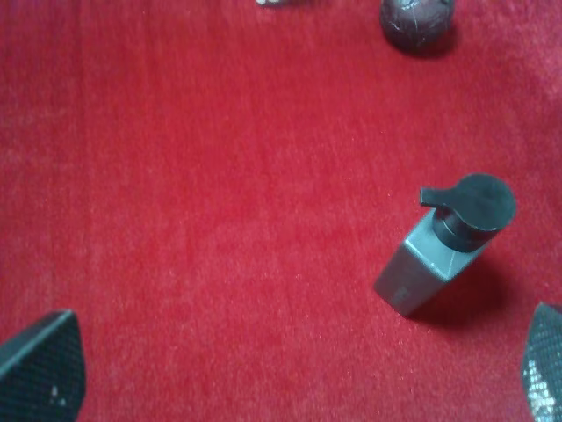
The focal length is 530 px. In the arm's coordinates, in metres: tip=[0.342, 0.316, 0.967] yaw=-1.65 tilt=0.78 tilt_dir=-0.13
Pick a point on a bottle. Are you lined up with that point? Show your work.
Bottle: pixel (469, 213)
Spot straight below the gripper: (273, 399)
Offset right in the image ≈ 0.093 m
Offset up in the image ≈ 0.079 m
Image right, in the arm's axes = (cos(yaw), sin(yaw)) = (cos(-1.65), sin(-1.65)) = (-0.079, -0.997)
Image up, in the arm's axes = (-sin(yaw), cos(yaw)) = (0.997, -0.079)
Move = offset right × image right + offset up × image up = 0.093 × (-0.079, -0.997) + 0.079 × (0.997, -0.079) = (0.071, -0.099) m
New position = tip + move = (0.342, 0.316) + (0.071, -0.099) = (0.413, 0.217) m
Length of the move = √(0.071² + (-0.099)²) = 0.122 m
Lined up (within 0.02 m)? 0.122 ≥ 0.02, so no
